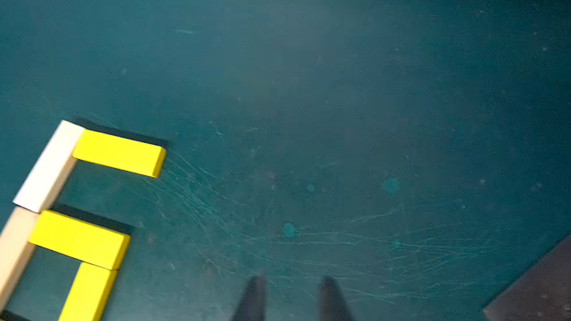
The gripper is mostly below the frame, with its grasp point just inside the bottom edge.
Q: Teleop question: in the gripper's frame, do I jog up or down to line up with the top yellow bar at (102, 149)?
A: Move the gripper down.
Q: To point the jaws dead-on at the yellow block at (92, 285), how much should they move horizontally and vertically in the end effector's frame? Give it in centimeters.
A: You'd move 18.4 centimetres to the left and 17.3 centimetres down.
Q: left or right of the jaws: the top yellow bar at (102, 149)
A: I'd say left.
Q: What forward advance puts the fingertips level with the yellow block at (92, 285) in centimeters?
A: I'd say 14.1 centimetres.
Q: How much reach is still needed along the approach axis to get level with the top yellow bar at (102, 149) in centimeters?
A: Estimated 23.1 centimetres.
